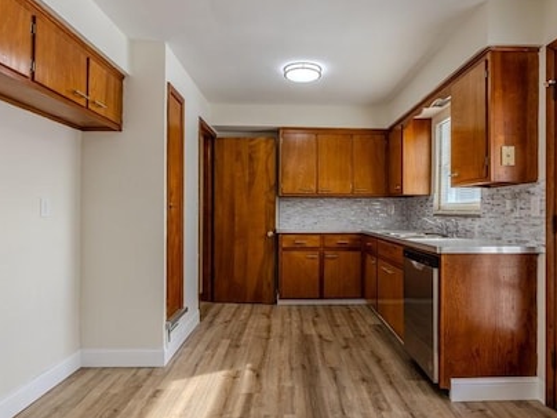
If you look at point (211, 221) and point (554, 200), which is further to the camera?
point (211, 221)

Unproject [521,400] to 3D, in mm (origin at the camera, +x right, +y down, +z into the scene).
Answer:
(1499, 1178, 2336)

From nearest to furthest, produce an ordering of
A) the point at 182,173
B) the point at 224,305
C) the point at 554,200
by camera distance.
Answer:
1. the point at 554,200
2. the point at 182,173
3. the point at 224,305

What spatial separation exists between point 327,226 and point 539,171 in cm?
319

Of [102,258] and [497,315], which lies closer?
[497,315]

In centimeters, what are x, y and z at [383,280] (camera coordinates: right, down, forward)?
(103, 69, 378)

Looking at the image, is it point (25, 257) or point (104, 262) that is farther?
point (104, 262)

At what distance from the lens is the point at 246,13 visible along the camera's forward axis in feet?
8.63

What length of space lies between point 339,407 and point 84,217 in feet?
7.35

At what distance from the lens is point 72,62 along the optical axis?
7.92 ft

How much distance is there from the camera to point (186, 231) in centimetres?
386

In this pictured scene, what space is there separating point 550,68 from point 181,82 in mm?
2841

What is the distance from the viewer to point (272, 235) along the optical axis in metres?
5.07

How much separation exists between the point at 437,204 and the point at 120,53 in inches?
129

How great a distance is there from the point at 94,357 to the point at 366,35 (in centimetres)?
311

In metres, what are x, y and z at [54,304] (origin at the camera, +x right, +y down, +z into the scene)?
(-1.47, 0.63, 2.76)

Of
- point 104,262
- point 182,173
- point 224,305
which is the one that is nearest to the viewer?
point 104,262

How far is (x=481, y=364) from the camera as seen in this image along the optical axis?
2.35 metres

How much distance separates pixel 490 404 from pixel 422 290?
767mm

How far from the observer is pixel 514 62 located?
7.87 ft

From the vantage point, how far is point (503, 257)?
7.77ft

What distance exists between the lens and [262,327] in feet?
13.3

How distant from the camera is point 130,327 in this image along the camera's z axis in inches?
120
